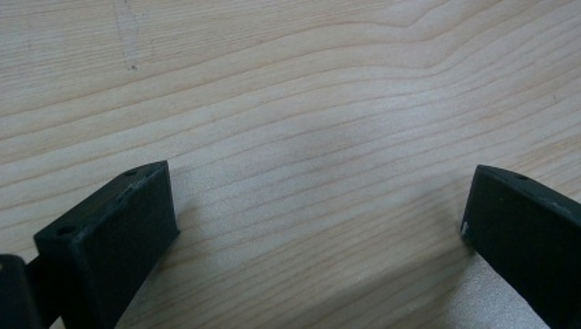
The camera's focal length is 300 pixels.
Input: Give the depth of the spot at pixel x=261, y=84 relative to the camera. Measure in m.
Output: 0.124 m
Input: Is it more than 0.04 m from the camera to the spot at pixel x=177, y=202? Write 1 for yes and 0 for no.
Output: 1
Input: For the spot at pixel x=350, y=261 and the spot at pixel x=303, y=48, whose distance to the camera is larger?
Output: the spot at pixel x=303, y=48
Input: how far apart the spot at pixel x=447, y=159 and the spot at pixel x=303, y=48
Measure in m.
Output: 0.075 m
